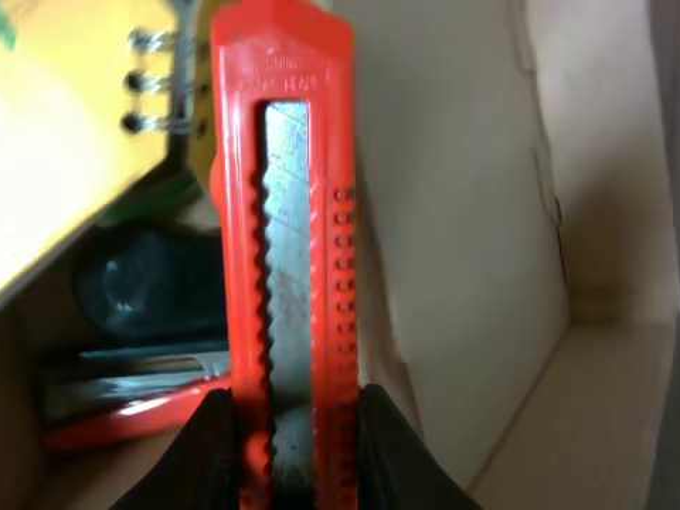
Question: Need the farther of the spot at pixel x=148, y=383 and the spot at pixel x=250, y=366 from the camera.
Answer: the spot at pixel x=148, y=383

Question: Find the depth of the red box cutter at x=284, y=213. [centimeters]
Answer: 7.1 cm

Question: Compute the depth of the spot at pixel x=131, y=71 in camera coordinates. [centimeters]
Answer: 9.0 cm

